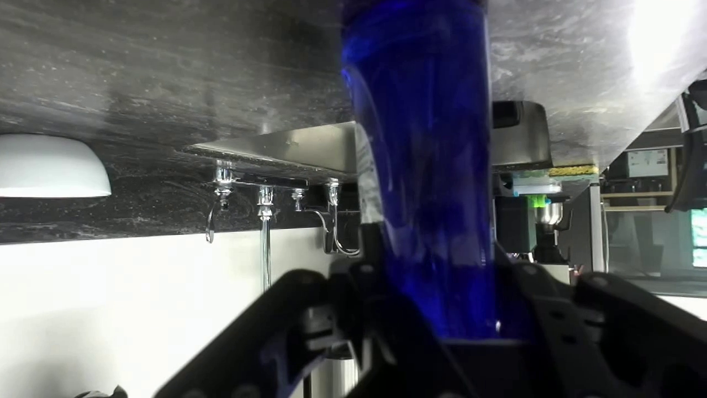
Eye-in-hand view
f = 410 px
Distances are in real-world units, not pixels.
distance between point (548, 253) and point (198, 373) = 237 cm
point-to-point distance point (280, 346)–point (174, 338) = 62 cm
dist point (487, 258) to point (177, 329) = 62 cm
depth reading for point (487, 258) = 14 cm
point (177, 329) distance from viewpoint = 64 cm
